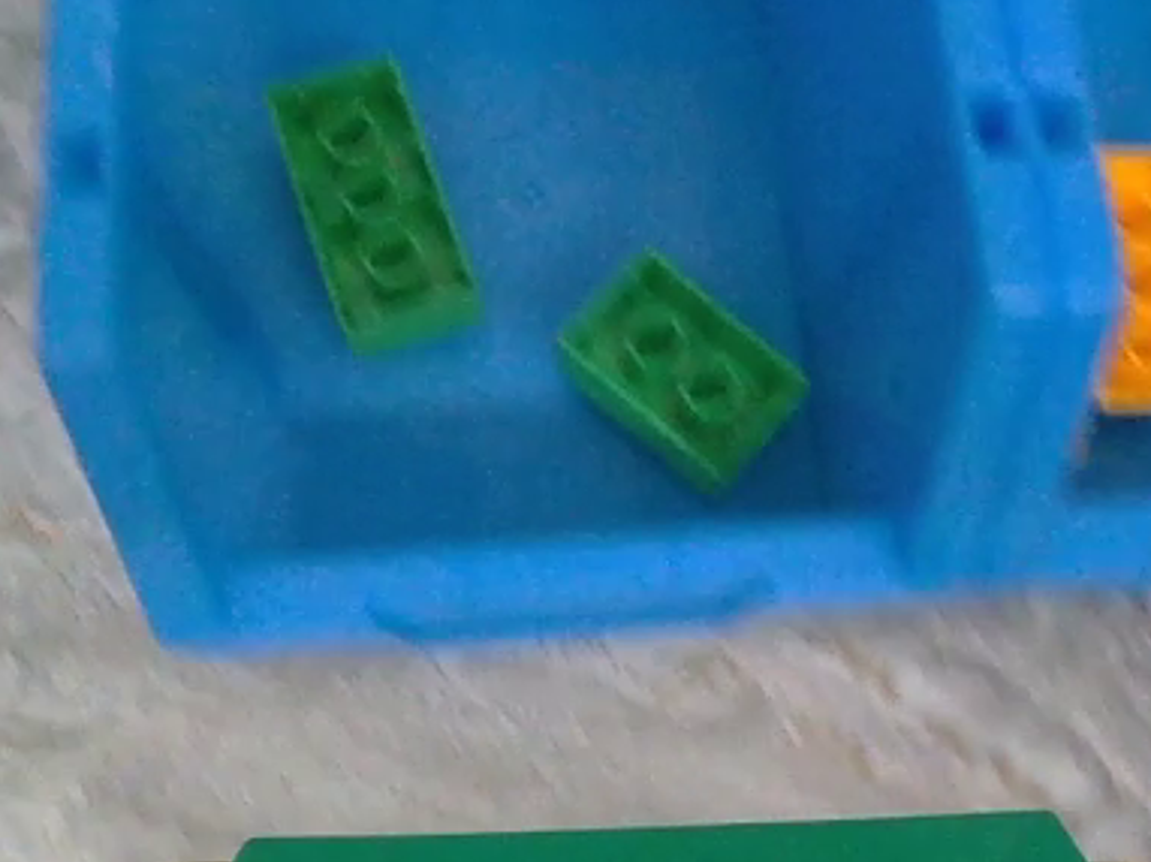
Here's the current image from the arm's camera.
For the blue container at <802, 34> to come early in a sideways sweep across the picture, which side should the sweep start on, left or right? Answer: right
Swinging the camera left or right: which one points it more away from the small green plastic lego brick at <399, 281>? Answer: right
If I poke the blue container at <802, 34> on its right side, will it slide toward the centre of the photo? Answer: yes
